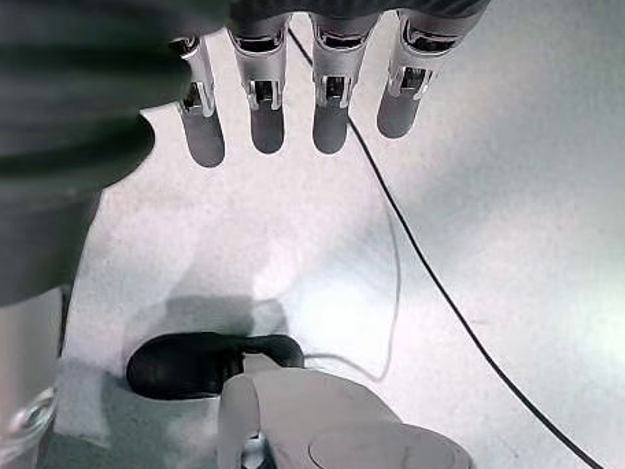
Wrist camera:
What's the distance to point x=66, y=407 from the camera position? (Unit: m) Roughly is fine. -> 0.48 meters.
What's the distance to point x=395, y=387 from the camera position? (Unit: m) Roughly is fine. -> 0.56 meters.
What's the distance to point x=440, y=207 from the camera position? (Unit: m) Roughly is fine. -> 0.59 meters.
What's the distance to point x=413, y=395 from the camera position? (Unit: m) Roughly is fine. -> 0.57 meters.
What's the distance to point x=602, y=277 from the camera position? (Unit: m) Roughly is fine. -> 0.62 meters.
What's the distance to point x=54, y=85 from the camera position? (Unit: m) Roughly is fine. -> 0.04 meters.
